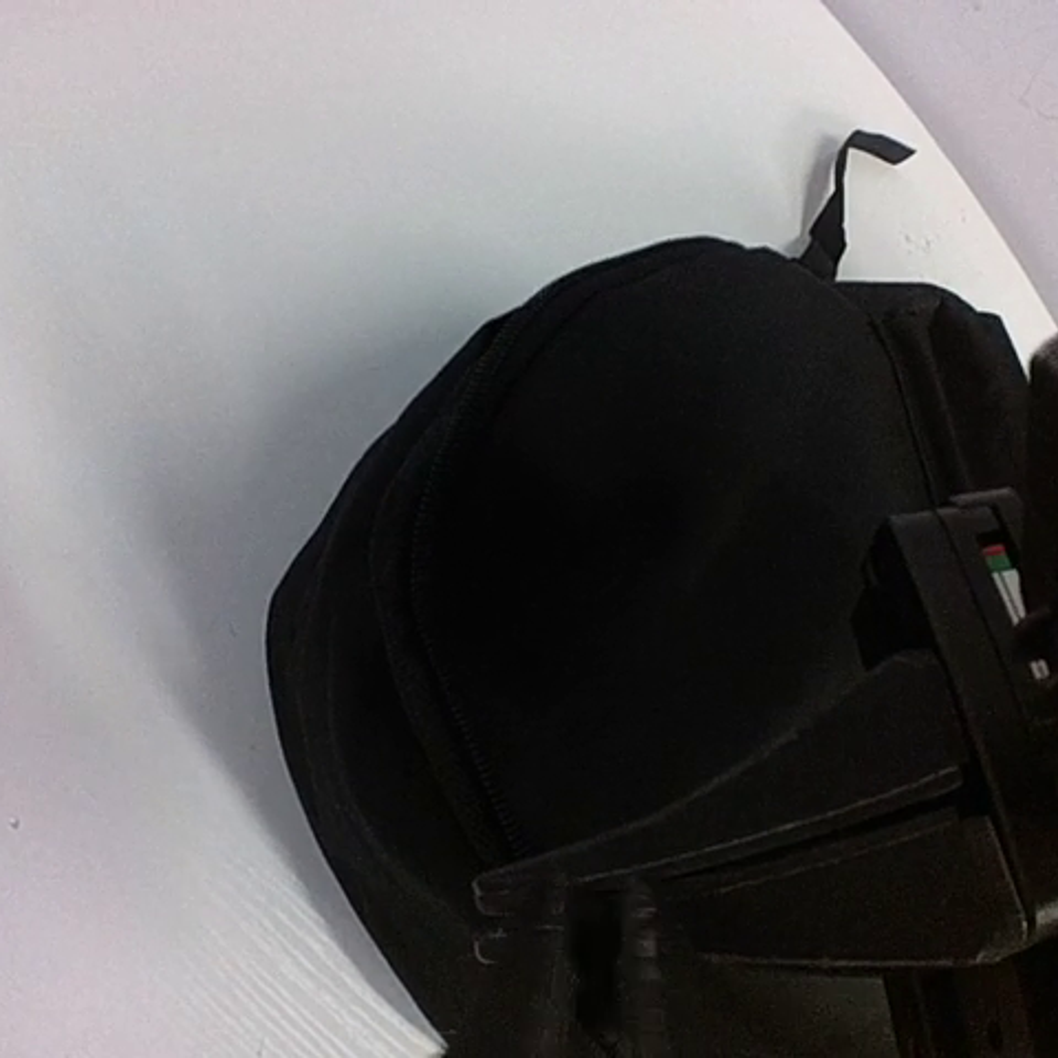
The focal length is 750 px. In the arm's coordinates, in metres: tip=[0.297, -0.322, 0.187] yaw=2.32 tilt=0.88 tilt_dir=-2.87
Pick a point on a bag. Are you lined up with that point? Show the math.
Bag: at (569, 600)
Going straight down, the gripper lands at: (473, 846)
Offset right in the picture ≈ 0.022 m
Offset up in the picture ≈ 0.055 m
Picture right, in the arm's axes = (cos(yaw), sin(yaw)) = (cos(2.32), sin(2.32)) = (-0.681, 0.732)
Picture up, in the arm's axes = (-sin(yaw), cos(yaw)) = (-0.732, -0.681)
Move = offset right × picture right + offset up × picture up = 0.022 × (-0.681, 0.732) + 0.055 × (-0.732, -0.681) = (-0.055, -0.021) m
Goal = tip + move = (0.297, -0.322) + (-0.055, -0.021) = (0.242, -0.343) m
Length of the move = √((-0.055)² + (-0.021)²) = 0.059 m
Lined up (within 0.02 m)? 0.059 ≥ 0.02, so no
